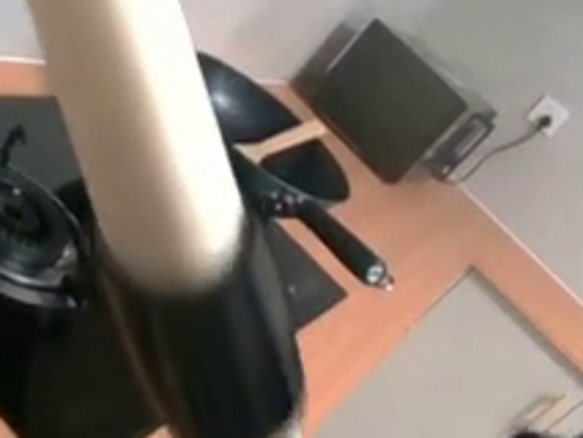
The point at x=45, y=340: more than 43cm from the lens or not? Write 1 for yes and 0 for no.
Answer:
1
The point at x=513, y=113: more than 96cm from the lens or not? Write 1 for yes and 0 for no.
Answer:
1
The point at x=332, y=83: more than 100cm from the lens or not? Write 1 for yes and 0 for no.
Answer:
1
The point at x=551, y=201: more than 80cm from the lens or not? Write 1 for yes and 0 for no.
Answer:
1
The point at x=53, y=291: more than 30cm from the lens or not? Write 1 for yes and 0 for no.
Answer:
1
The point at x=34, y=365: more than 100cm from the lens or not? Write 1 for yes and 0 for no.
Answer:
0
I need to know: is the point at x=91, y=351 over 100cm from the camera? Write 1 for yes and 0 for no.
Answer:
0
Distance from the point at x=513, y=113 to the point at x=53, y=291?
Answer:
Approximately 115.5cm
